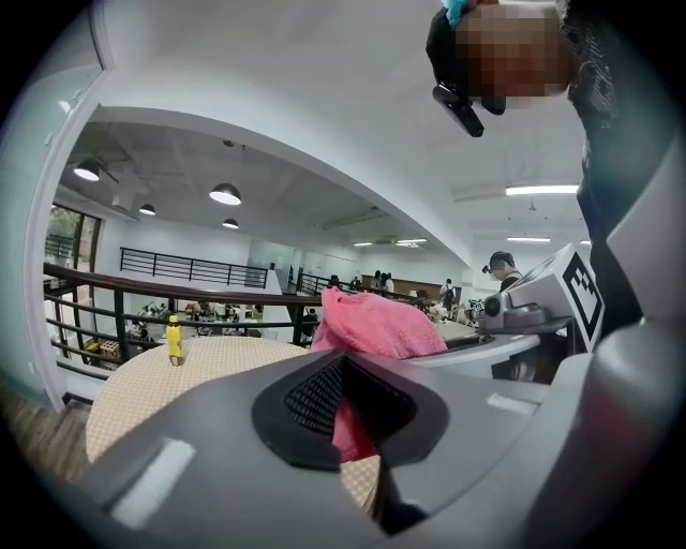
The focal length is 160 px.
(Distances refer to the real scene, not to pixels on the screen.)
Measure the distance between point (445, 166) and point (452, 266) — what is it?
4367 mm

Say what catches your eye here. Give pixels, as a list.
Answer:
- cloth (375, 322)

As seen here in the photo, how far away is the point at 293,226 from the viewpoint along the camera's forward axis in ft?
23.682

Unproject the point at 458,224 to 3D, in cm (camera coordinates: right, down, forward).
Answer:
(342.0, -145.3, 413.6)

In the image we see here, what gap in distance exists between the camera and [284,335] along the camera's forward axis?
4.668 metres

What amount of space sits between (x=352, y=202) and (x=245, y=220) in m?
4.365

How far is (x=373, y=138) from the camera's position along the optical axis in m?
1.817

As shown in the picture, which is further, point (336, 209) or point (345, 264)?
point (345, 264)

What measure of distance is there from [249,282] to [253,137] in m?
6.973

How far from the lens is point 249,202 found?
19.137 feet

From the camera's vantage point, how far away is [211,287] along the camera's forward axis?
568.4cm

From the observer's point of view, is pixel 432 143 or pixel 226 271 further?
pixel 226 271

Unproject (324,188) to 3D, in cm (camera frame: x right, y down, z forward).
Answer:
(-59.3, -268.1, 473.7)

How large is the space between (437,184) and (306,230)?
19.590ft

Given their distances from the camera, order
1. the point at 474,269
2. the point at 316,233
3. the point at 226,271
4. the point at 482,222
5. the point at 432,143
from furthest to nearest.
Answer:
1. the point at 316,233
2. the point at 226,271
3. the point at 474,269
4. the point at 482,222
5. the point at 432,143

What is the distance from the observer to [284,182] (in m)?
4.625

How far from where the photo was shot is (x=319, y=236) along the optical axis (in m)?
8.038

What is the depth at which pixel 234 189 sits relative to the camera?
2245 millimetres
